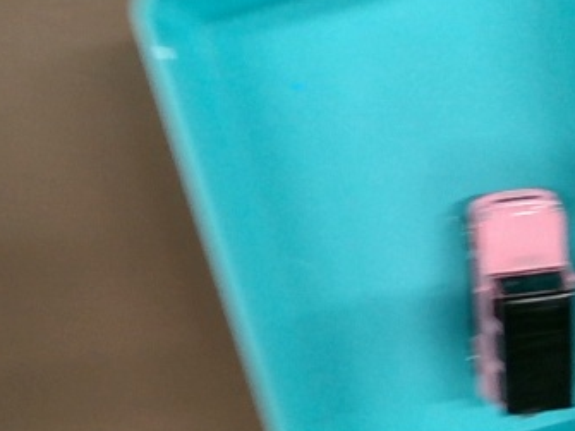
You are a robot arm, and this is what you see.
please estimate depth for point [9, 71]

Roughly 0.383m from the viewpoint.

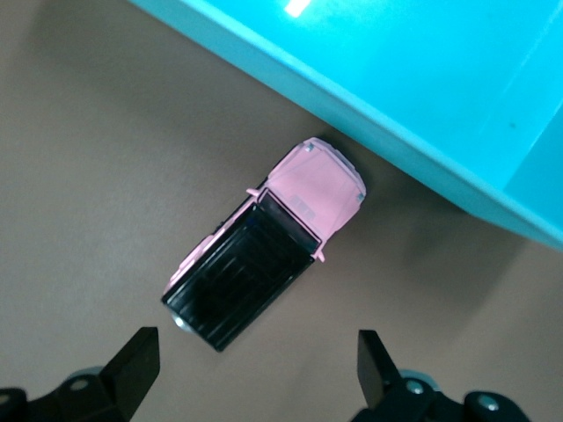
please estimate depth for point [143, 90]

Roughly 0.205m from the viewpoint.

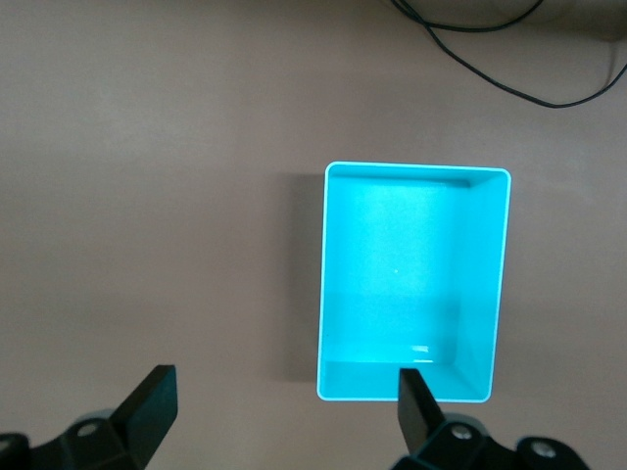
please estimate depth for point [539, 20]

Roughly 0.565m from the viewpoint.

